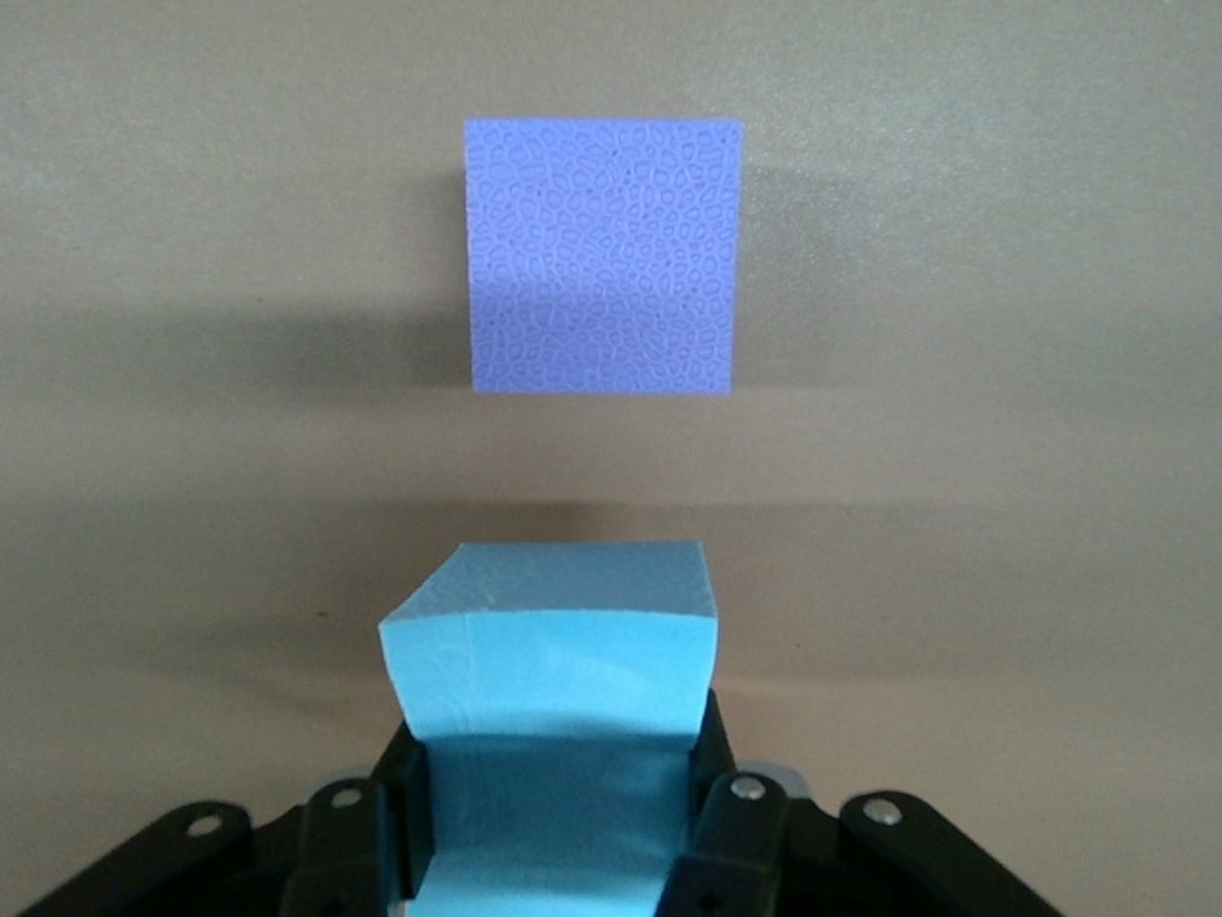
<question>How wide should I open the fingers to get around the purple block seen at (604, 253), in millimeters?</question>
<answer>roughly 58 millimeters</answer>
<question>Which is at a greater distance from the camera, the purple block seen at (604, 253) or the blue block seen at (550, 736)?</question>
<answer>the purple block</answer>
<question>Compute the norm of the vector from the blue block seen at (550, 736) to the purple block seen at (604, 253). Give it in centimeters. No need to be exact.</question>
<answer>roughly 10 centimeters</answer>
